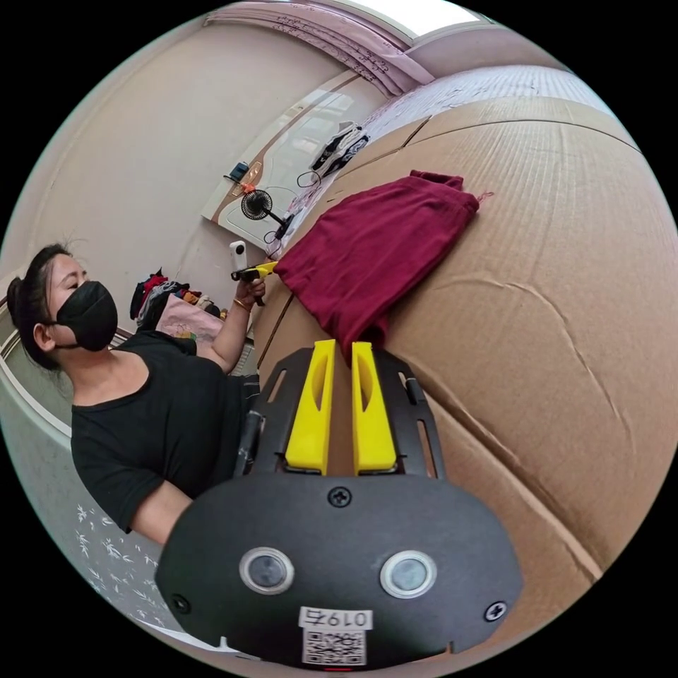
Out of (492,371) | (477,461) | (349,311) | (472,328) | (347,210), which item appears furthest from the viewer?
(347,210)

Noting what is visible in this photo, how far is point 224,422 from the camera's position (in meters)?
0.520

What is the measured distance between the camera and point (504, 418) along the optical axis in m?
0.133

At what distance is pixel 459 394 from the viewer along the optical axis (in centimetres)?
17.6

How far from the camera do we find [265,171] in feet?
4.963

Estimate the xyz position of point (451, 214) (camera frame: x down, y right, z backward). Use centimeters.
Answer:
(-20.1, 17.5, -23.8)

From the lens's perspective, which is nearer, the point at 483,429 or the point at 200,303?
the point at 483,429

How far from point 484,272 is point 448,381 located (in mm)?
141

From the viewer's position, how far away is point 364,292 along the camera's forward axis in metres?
0.312

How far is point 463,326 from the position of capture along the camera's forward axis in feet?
0.647

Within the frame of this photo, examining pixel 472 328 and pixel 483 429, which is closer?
pixel 483 429

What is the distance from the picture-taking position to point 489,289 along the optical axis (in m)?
0.185

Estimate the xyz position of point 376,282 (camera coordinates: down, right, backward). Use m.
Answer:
(-0.101, 0.060, -0.307)

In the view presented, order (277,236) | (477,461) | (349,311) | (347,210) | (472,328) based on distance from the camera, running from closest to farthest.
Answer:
(477,461), (472,328), (349,311), (347,210), (277,236)

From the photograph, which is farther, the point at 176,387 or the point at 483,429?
the point at 176,387

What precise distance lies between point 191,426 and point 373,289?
55.9 cm

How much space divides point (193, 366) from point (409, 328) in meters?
0.654

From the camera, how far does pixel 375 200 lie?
17.75 inches

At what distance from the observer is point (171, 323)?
4.926ft

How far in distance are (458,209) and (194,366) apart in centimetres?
78.5

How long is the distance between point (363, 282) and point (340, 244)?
0.239 meters

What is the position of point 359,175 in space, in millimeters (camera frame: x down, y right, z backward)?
(-818, 98, -751)

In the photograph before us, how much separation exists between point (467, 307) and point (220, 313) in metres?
2.298
